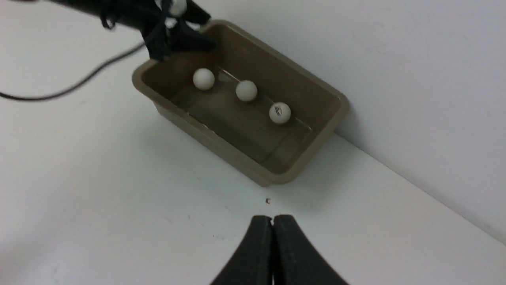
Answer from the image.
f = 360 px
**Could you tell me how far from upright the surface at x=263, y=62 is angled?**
approximately 3°

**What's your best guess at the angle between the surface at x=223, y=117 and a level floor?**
approximately 1°

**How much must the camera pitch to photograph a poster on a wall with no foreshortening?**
approximately 53°

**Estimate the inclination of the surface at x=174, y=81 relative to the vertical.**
approximately 11°

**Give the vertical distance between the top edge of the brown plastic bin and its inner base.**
approximately 94 mm

